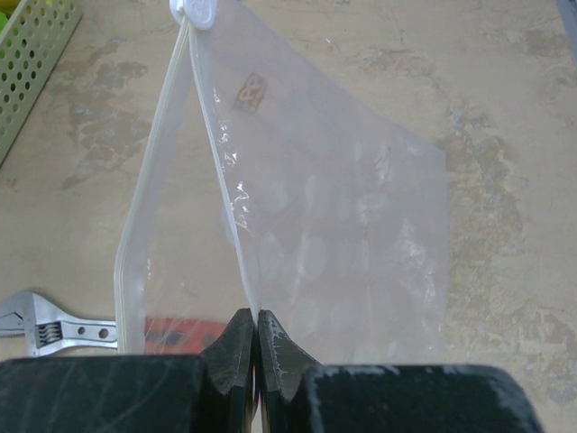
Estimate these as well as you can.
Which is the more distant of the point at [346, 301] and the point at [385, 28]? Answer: the point at [385, 28]
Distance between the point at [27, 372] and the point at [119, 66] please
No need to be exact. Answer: 49 centimetres
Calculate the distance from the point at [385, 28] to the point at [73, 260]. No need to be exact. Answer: 44 centimetres
